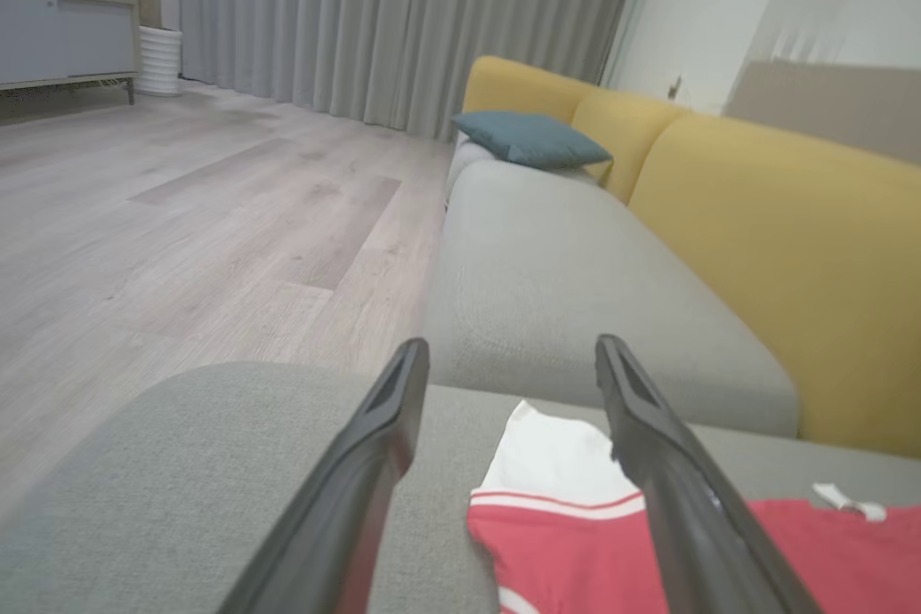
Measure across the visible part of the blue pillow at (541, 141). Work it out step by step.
Actual size ≈ 62.9 cm
Opposite edges: (454, 121), (611, 157)
Size in pixels = √((611 - 454)² + (157 - 121)²) = 161 px
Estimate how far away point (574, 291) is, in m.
0.666
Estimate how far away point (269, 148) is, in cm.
215.3
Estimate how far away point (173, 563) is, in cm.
22.1
